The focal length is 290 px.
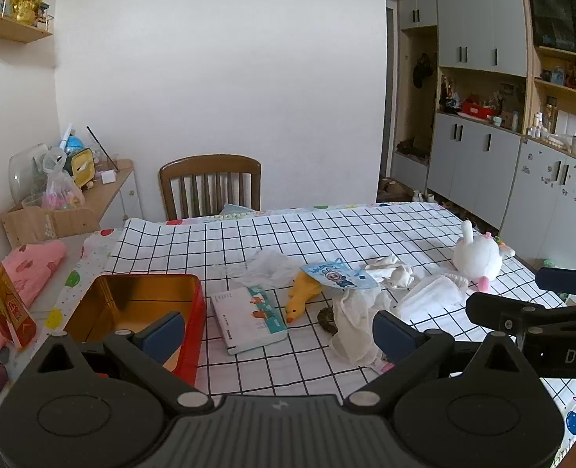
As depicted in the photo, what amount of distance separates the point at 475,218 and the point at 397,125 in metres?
1.410

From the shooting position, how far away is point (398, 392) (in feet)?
0.196

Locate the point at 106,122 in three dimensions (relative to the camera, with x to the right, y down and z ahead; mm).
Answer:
(-791, -501, 1041)

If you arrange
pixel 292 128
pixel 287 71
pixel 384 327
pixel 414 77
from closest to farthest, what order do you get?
pixel 384 327 < pixel 287 71 < pixel 292 128 < pixel 414 77

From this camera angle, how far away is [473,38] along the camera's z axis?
1.640 metres

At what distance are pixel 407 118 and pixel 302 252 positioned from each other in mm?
3043

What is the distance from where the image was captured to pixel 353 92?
132.3 cm

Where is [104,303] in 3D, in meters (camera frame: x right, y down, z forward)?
(-0.299, 0.111, 0.401)

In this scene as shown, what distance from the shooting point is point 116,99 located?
101.3cm

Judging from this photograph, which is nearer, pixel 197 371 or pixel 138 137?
pixel 197 371

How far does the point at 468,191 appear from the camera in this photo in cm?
218.4

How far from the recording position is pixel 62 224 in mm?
621

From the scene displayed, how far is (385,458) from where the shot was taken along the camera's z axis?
4.0cm

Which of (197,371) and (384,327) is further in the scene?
(197,371)

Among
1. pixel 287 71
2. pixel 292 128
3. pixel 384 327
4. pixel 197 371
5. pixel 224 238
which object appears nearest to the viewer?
pixel 384 327

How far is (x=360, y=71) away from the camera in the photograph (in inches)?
50.36

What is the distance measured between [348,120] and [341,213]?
2.751ft

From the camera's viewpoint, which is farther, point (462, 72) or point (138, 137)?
point (462, 72)

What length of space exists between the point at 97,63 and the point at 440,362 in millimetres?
1430

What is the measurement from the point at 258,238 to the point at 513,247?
216.9 centimetres

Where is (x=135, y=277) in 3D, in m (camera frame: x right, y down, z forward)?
(-0.234, 0.065, 0.406)

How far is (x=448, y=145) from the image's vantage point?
230.0 centimetres

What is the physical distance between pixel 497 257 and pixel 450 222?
292 mm
